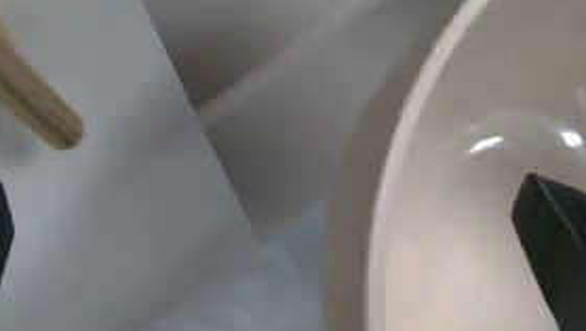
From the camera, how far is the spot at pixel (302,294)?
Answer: Around 71.2 cm.
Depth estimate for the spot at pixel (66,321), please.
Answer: About 43.9 cm from the camera.
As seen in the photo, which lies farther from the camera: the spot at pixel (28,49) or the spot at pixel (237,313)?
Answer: That would be the spot at pixel (237,313).
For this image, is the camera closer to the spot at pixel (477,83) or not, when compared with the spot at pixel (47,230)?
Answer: Yes.
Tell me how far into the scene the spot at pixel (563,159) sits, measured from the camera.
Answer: I'd say 20.0 cm.
